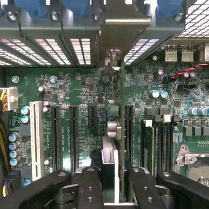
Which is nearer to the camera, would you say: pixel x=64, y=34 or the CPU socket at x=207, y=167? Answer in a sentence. I'd say pixel x=64, y=34.
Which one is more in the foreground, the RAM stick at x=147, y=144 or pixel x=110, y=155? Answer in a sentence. Pixel x=110, y=155 is closer.
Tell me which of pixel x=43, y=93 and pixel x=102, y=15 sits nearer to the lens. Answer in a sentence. Pixel x=102, y=15 is the nearer one.
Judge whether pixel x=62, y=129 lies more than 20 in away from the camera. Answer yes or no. No
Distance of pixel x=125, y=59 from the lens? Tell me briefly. 6.2 in from the camera.
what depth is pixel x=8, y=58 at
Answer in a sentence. That's 5.6 in.
